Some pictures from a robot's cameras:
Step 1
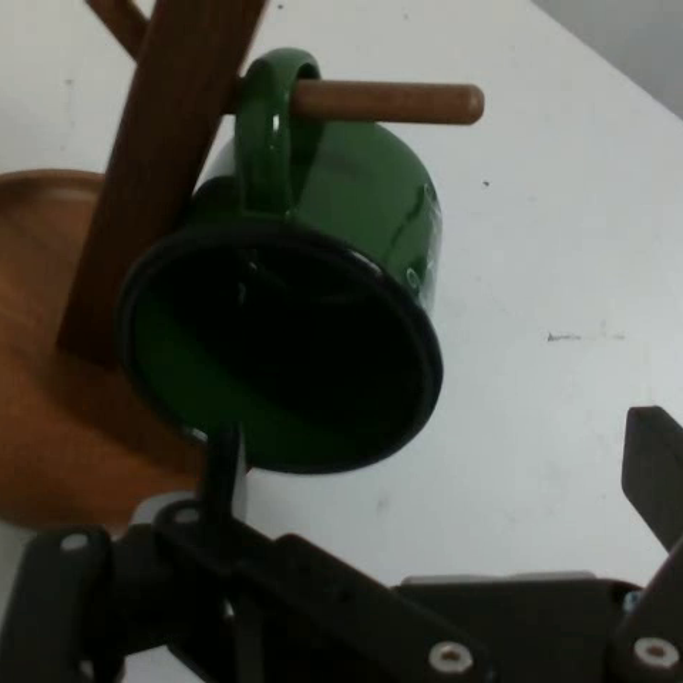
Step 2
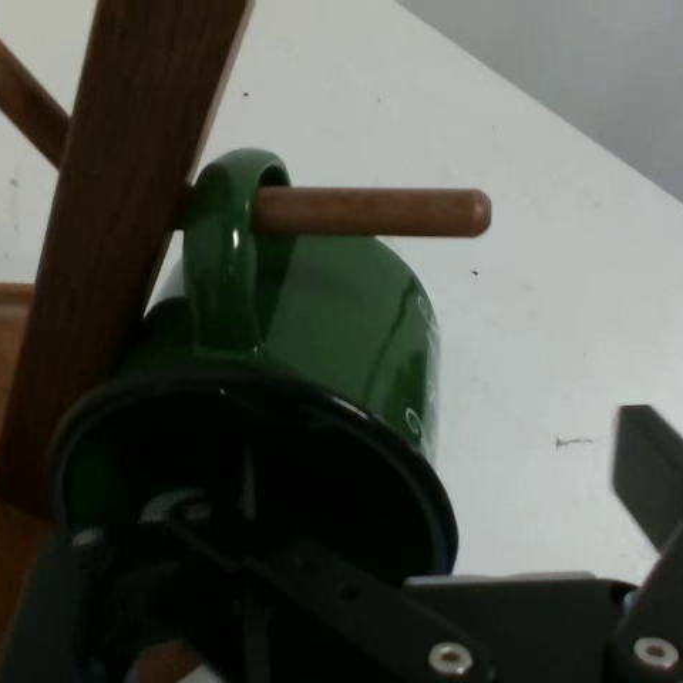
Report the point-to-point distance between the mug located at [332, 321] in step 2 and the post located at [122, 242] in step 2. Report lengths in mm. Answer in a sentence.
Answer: Measured point to point, the mug located at [332, 321] in step 2 and the post located at [122, 242] in step 2 are 46 mm apart.
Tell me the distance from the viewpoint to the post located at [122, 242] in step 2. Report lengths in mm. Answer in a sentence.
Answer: Looking through the camera, the post located at [122, 242] in step 2 is about 170 mm away.
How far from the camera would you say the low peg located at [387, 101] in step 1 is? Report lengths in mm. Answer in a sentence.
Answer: Seen from the camera, the low peg located at [387, 101] in step 1 lies at a depth of 200 mm.
